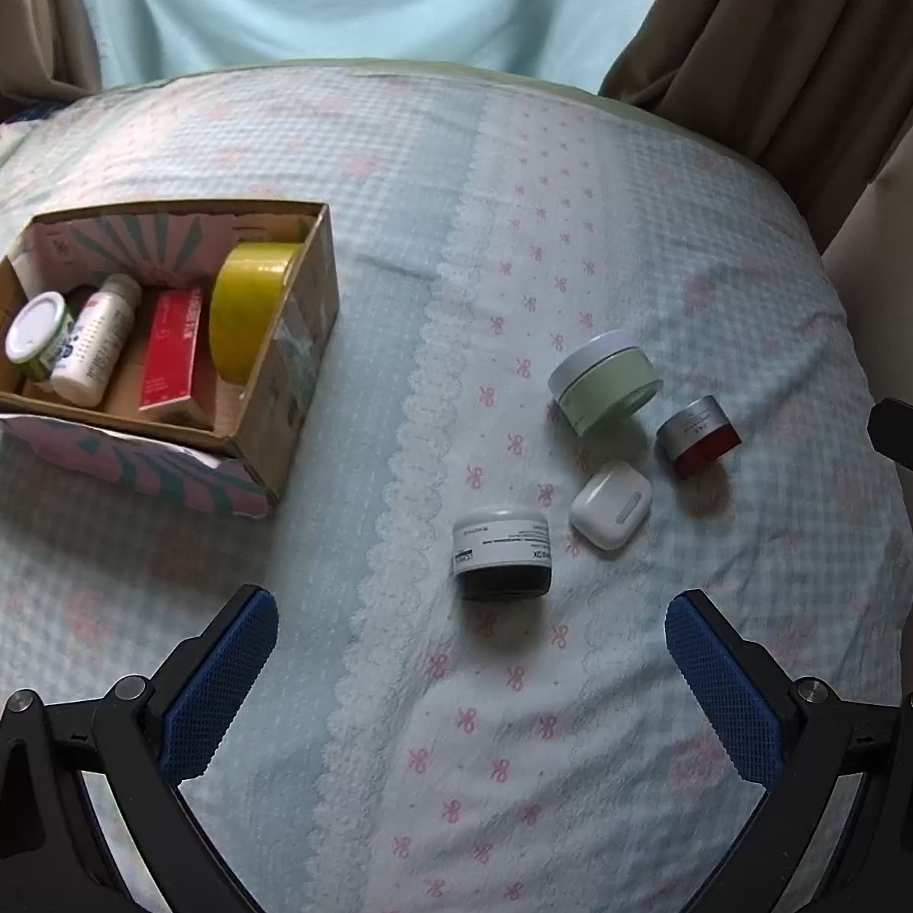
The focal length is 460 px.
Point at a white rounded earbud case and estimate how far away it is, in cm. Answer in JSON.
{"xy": [611, 506], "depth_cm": 28.8}
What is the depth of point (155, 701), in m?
0.06
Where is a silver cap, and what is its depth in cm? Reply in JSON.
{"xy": [694, 432], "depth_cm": 28.7}
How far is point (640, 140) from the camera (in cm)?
48.7
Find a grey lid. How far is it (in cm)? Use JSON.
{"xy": [593, 361], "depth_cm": 27.4}
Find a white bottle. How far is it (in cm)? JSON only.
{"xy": [96, 339], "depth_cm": 25.3}
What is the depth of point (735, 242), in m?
0.43
